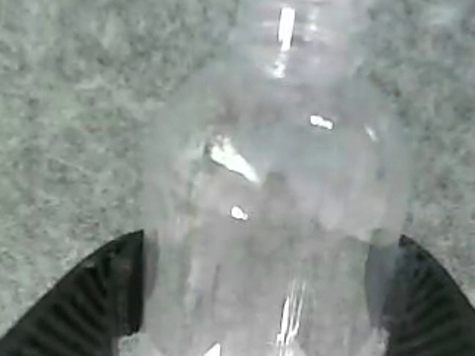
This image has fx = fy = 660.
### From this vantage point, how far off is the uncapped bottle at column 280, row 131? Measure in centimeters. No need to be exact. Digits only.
11

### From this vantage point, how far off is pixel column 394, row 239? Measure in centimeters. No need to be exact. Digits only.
12

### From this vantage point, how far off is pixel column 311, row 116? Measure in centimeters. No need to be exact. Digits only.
11

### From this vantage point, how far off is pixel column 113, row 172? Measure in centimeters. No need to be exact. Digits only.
13

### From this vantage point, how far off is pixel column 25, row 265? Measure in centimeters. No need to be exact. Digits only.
14

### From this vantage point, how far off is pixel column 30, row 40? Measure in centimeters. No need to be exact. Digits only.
12

